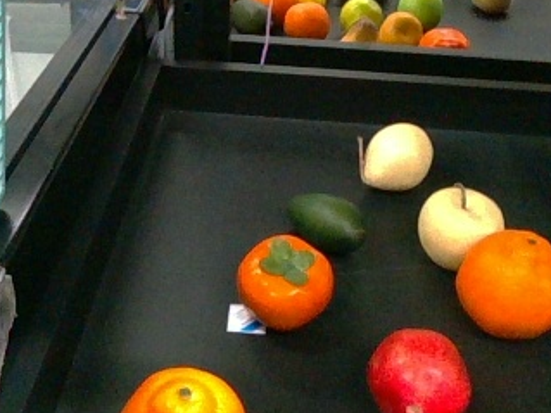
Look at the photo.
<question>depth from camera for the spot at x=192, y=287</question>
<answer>68 centimetres</answer>
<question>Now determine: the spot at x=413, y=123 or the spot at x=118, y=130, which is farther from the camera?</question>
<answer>the spot at x=413, y=123</answer>
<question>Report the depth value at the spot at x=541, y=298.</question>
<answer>61 centimetres</answer>
